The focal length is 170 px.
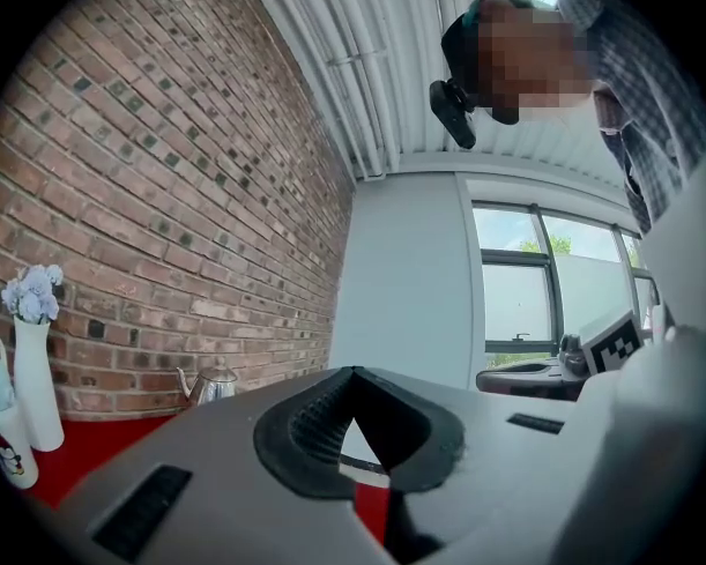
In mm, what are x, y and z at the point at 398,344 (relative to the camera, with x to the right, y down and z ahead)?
(325, 448, 1192)

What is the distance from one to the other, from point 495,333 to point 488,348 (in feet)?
0.463

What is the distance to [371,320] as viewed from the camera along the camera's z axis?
4.268 ft

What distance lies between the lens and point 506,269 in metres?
1.315

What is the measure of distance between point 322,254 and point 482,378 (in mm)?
1094

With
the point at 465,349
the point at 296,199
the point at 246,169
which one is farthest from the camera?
the point at 465,349

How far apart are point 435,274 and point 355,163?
1431 millimetres

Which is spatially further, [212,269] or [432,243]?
[432,243]

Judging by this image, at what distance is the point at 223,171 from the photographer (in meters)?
0.446

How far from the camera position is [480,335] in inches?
40.75

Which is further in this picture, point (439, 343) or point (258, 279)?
point (439, 343)

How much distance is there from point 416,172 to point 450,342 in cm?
163.7

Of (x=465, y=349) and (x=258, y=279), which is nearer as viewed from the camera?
(x=258, y=279)

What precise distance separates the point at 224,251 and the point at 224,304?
0.587 feet

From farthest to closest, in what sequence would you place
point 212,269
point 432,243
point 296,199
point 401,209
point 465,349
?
point 401,209, point 432,243, point 465,349, point 296,199, point 212,269

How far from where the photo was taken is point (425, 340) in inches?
45.03

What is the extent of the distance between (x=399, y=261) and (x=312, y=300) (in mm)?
751

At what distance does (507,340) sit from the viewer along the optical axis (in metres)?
1.159

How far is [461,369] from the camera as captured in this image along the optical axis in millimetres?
1010

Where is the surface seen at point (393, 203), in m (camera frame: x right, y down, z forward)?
(0.382, -0.743, 1.549)

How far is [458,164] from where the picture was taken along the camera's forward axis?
1353 mm

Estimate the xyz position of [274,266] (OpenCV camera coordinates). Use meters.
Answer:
(-0.349, -0.073, 0.733)

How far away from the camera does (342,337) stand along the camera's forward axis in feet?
4.356
